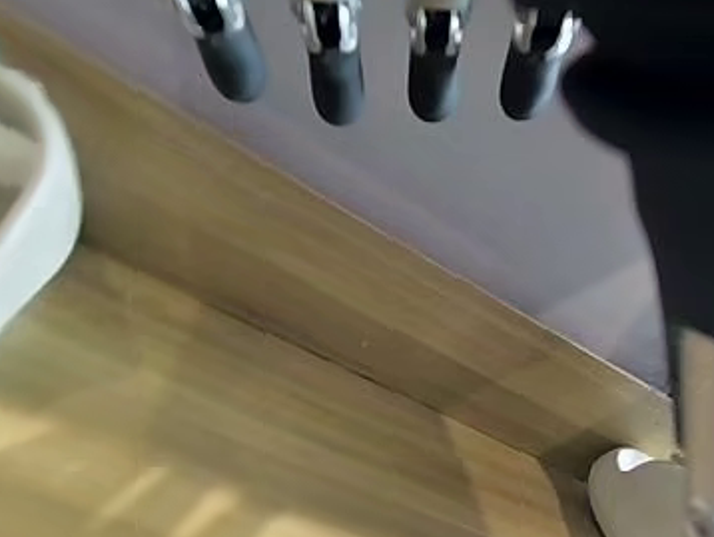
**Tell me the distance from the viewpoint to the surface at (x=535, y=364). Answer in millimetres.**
391 millimetres

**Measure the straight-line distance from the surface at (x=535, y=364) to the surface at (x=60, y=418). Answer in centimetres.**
28.4 centimetres

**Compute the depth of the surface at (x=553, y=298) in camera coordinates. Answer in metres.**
0.463 metres

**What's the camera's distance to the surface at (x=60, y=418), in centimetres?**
19.7 centimetres

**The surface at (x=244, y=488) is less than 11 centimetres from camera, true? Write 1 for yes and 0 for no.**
0

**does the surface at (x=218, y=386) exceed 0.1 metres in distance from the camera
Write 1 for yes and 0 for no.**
1

